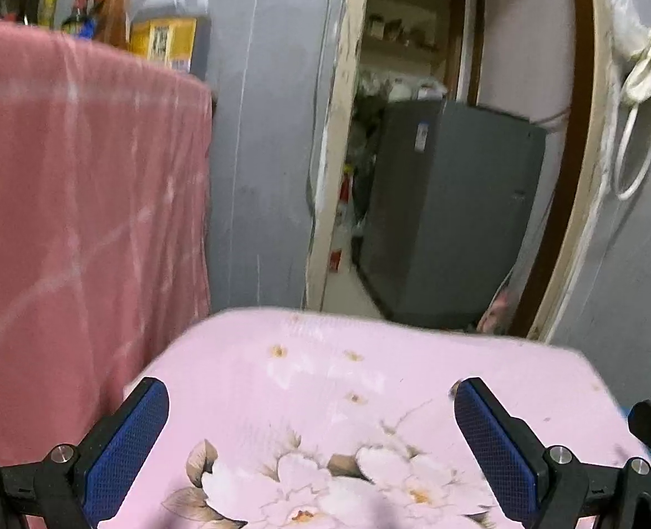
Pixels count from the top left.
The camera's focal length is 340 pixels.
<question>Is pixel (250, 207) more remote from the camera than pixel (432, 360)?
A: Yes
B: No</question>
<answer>A</answer>
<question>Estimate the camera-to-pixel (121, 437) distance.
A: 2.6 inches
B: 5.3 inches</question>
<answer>A</answer>
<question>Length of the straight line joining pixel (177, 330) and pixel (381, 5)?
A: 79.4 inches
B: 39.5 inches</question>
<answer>A</answer>
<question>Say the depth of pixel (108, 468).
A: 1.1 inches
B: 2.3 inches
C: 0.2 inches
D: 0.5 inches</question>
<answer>B</answer>
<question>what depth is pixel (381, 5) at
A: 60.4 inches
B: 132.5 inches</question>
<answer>A</answer>
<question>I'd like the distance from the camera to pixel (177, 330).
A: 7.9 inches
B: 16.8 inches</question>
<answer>B</answer>
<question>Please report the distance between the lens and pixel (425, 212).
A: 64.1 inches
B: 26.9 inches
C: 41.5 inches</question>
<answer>C</answer>
